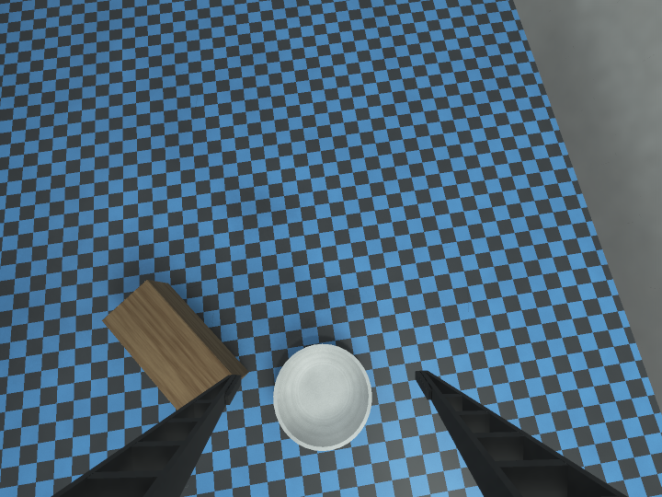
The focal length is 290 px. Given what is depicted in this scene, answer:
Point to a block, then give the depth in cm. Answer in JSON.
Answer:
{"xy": [171, 342], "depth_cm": 25.4}

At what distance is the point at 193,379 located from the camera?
248 mm

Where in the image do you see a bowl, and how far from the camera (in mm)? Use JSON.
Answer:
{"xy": [322, 397], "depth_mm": 275}

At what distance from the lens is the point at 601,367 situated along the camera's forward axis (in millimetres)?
285

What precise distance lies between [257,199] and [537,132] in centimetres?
32.8

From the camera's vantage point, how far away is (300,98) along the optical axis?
0.348 metres

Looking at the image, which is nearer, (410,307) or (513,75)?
(410,307)

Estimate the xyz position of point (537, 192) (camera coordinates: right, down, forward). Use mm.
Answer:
(226, -61, 323)

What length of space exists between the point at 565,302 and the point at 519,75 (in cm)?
27.0

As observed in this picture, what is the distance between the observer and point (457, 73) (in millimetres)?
355

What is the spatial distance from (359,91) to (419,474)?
402mm

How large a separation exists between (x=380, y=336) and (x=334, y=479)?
0.132 meters

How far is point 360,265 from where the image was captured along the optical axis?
12.04 inches

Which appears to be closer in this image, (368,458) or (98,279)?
(368,458)

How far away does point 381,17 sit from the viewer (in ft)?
1.224

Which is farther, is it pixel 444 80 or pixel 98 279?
pixel 444 80

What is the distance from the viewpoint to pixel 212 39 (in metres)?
0.366

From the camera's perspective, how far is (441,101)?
347 mm

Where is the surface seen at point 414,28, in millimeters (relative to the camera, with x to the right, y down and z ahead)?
(104, -275, 369)
